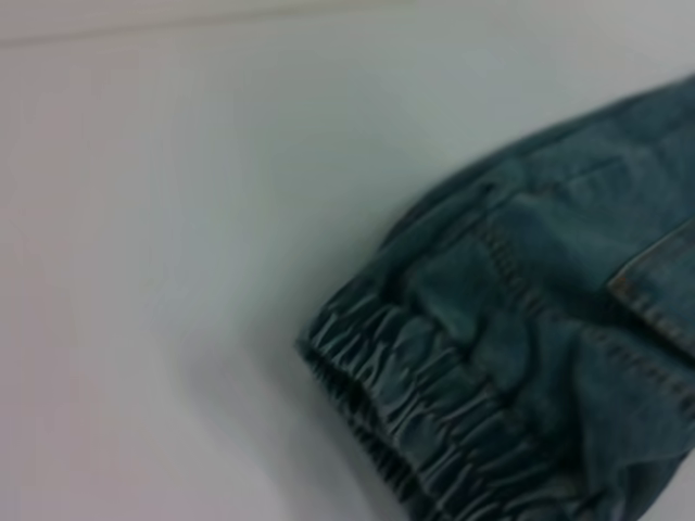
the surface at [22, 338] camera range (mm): 252
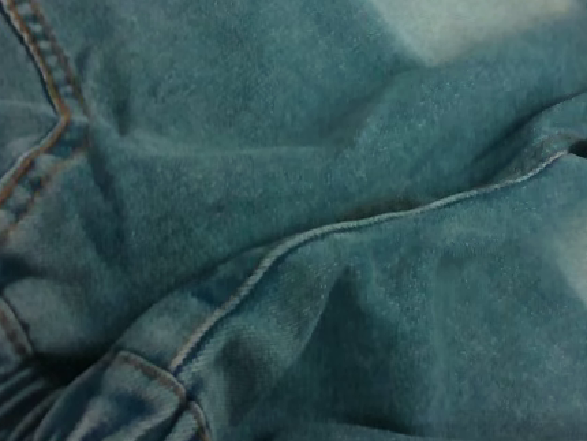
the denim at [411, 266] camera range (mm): 239
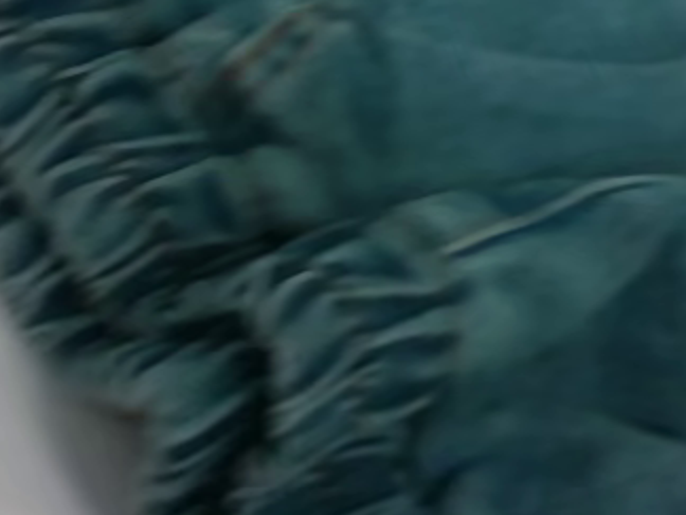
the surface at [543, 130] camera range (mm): 277
